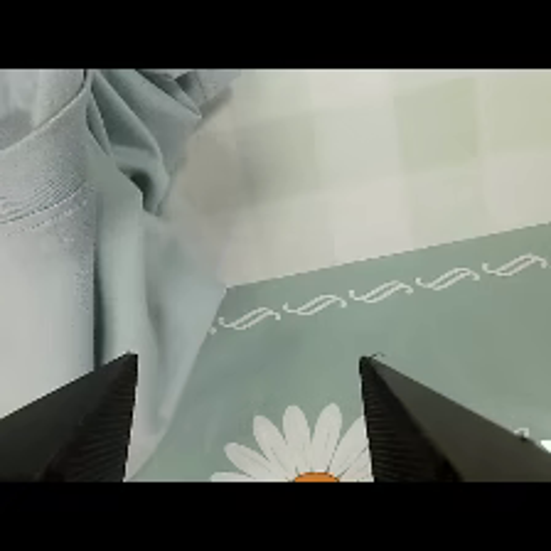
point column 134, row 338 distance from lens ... 30.5 centimeters
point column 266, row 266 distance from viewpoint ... 29.8 centimeters
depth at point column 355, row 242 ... 29.5 centimeters
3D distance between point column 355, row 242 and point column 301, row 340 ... 5.8 centimeters
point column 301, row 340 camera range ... 30.7 centimeters
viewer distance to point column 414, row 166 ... 28.6 centimeters
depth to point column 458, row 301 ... 30.1 centimeters
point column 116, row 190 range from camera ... 28.4 centimeters
